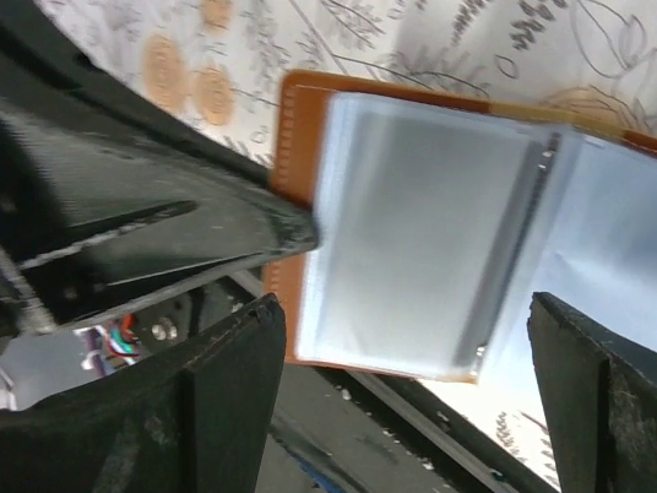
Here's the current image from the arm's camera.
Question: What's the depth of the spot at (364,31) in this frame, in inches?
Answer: 7.6 in

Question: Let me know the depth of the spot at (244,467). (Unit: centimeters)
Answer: 11.8 cm

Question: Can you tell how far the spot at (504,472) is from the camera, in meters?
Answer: 0.205 m

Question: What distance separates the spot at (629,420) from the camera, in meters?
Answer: 0.077 m

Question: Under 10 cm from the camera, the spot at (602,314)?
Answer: no

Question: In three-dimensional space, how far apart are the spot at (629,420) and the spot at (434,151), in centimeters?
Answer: 9.2 cm

